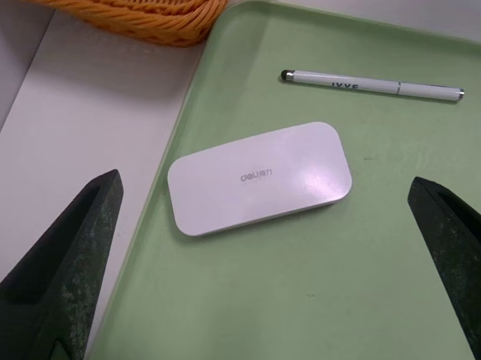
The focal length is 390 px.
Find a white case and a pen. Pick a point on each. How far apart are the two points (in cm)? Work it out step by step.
White case: at (271, 175), depth ≈ 27.4 cm
Pen: at (399, 88), depth ≈ 29.6 cm
Difference across the image ≈ 12.1 cm
Depth difference = 29.6 − 27.4 = 2.2 cm
Distance = √(difference across the image² + depth difference²) = √(12.1² + 2.2²) = 12.3 cm
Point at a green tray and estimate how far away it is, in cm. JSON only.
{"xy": [288, 309], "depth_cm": 28.3}
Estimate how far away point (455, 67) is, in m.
0.299
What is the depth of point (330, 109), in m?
0.308
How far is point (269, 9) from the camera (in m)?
0.332
